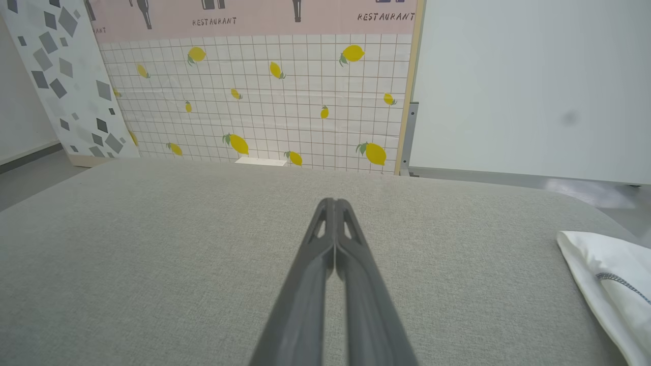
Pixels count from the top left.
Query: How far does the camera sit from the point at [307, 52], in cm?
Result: Its depth is about 86.0 centimetres.
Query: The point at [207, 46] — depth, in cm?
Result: 91.3 centimetres.
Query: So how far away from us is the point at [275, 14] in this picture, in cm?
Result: About 82.4 centimetres.
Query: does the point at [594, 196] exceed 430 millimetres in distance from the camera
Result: yes
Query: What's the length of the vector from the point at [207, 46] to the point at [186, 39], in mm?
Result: roughly 83 millimetres
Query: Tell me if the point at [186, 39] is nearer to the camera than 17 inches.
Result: no
